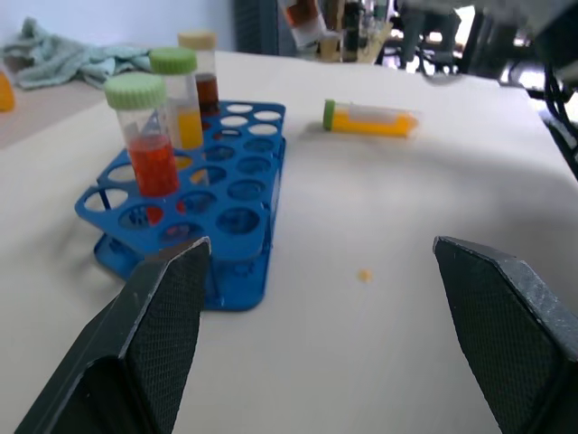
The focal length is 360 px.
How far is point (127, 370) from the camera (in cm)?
5.7
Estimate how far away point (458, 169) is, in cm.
37.0
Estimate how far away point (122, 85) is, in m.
0.205
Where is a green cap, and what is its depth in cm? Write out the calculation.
Pixel: (133, 90)
Edge pixels: (105, 91), (165, 91)
Size in pixels = 165 − 105 = 60 px
Physical size ≈ 3.3 cm
Distance = focal length × physical size ÷ size in pixels = 360 × 3.3 ÷ 60 = 19.8 cm
